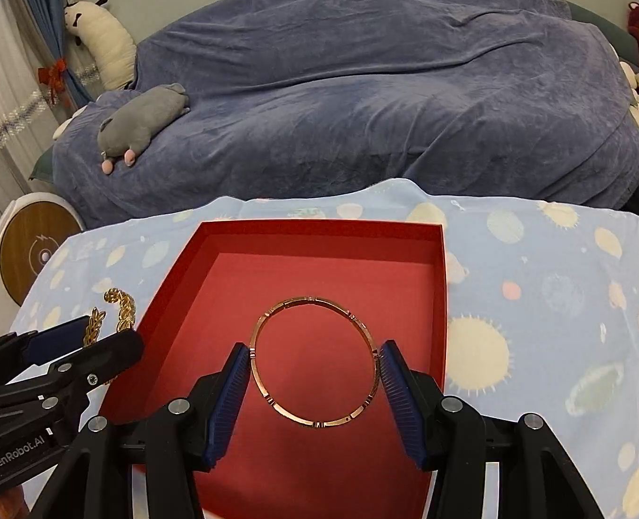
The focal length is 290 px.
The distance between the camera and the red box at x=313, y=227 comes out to 271 mm.
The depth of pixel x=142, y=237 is 400 mm.
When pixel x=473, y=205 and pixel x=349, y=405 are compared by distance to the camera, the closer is pixel x=349, y=405.
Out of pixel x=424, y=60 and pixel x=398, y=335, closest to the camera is pixel x=398, y=335.
